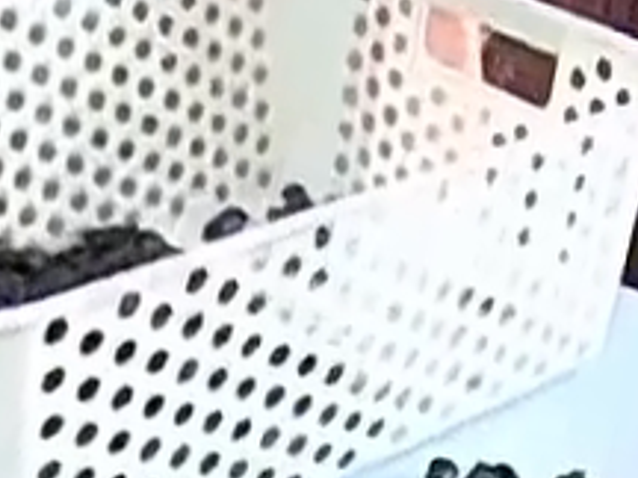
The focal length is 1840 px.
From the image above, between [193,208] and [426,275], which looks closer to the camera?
[426,275]

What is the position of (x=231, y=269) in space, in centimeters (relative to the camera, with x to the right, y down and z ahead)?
(-2.3, 0.8, 50.3)

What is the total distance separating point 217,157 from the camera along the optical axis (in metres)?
0.735

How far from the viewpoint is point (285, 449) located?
55.7cm

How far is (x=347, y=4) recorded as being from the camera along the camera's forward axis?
0.726 m

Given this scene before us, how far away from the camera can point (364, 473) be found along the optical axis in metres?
0.588

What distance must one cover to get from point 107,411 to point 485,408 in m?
0.162

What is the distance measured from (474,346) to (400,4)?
6.58 inches

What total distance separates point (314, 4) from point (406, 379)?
0.205 meters

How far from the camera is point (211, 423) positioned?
20.91 inches

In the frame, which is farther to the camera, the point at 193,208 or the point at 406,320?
the point at 193,208

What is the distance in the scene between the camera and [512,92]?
0.674m

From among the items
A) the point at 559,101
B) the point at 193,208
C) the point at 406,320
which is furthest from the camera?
the point at 193,208

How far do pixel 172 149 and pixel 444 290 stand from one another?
177mm

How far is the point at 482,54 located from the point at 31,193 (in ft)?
0.568

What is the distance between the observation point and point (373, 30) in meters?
0.720

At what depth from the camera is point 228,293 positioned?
1.662ft

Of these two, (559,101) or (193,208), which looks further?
(193,208)

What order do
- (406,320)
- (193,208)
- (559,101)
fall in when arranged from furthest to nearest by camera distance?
(193,208) → (559,101) → (406,320)

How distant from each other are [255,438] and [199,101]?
20.8 centimetres

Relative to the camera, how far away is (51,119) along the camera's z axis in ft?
2.233

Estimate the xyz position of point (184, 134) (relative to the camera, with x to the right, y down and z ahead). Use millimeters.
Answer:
(-51, -40, 720)

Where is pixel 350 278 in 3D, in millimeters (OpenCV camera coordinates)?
(9, 12, 538)
